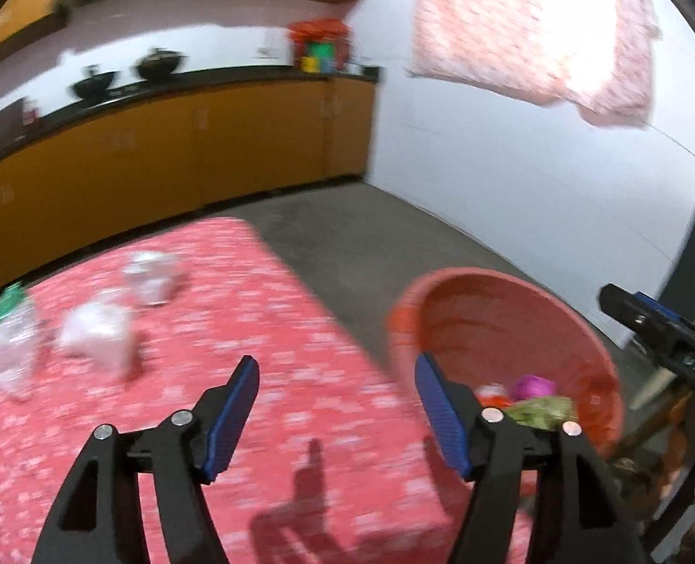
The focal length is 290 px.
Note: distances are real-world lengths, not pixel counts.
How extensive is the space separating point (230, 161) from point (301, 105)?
0.511 metres

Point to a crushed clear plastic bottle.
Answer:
[3,341]

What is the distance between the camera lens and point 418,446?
171 mm

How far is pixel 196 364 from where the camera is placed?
20.6 cm

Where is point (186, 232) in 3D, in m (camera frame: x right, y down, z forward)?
(-0.229, -0.071, 0.366)

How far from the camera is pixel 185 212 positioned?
1450 millimetres

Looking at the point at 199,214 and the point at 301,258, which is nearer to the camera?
the point at 301,258

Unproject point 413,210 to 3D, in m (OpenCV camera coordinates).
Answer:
(0.401, -0.436, 1.716)

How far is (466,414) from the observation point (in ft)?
0.243

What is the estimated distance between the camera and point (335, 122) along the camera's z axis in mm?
1608

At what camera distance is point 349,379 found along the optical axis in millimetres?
213

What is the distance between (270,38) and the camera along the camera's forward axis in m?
1.459

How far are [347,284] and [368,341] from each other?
0.910 feet

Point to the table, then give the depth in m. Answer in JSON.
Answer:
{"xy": [292, 336], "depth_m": 0.242}

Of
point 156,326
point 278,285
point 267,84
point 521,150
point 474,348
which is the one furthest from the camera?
point 267,84

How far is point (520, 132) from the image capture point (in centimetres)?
103.0

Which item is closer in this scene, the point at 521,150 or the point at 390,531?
the point at 390,531

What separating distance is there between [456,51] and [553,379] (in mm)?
1534

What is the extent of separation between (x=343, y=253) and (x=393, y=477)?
1.147 metres
